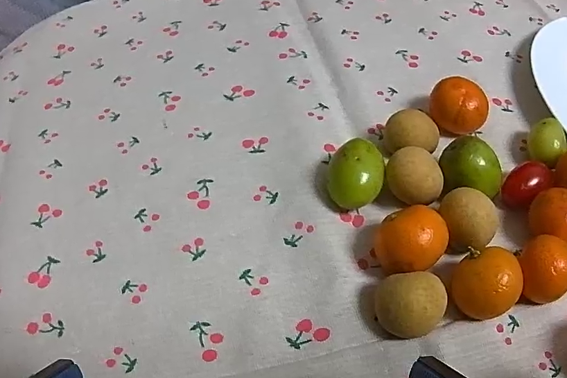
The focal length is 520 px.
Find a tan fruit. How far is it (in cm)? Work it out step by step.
Position in the image: (410, 303)
Opposite edges: (408, 272), (414, 337)
Size in pixels = sqrt((414 - 408)**2 + (337 - 272)**2) = 65 px
Physical size ~ 2.6 cm
Depth = focal length * physical size / size in pixels = 520 * 2.6 / 65 = 20.8 cm
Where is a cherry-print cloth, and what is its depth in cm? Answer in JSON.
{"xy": [151, 231], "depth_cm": 25.1}
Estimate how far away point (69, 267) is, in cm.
24.2
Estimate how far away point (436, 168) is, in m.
0.231
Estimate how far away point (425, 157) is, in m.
0.232
